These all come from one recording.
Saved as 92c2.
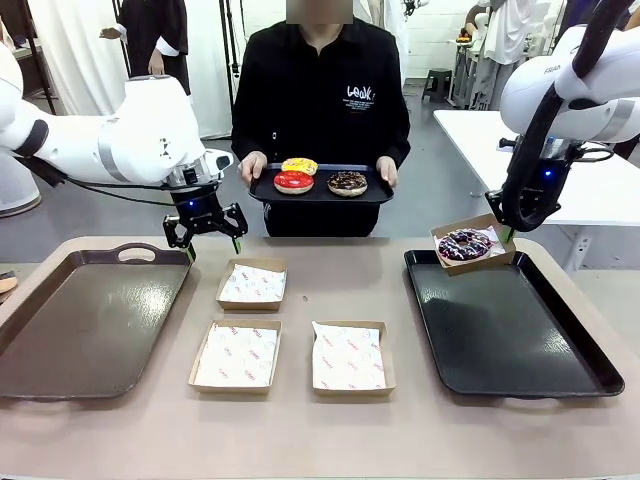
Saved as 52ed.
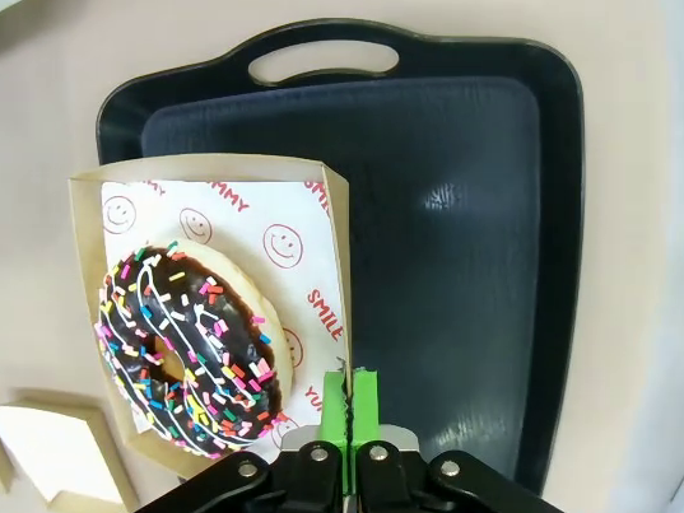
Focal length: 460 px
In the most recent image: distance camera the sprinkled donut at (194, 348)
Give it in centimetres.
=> Depth: 16.2cm.
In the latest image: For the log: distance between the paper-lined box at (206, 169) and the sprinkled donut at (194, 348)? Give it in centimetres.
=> About 6.5cm, straight-line.
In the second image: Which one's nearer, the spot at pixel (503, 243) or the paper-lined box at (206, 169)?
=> The nearer one is the paper-lined box at (206, 169).
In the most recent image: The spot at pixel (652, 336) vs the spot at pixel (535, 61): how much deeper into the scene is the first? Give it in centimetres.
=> My estimate is 6.0cm.
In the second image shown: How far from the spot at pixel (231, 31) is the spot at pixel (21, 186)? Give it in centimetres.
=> Roughly 20.5cm.
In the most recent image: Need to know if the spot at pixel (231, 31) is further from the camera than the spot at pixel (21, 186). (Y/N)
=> N.
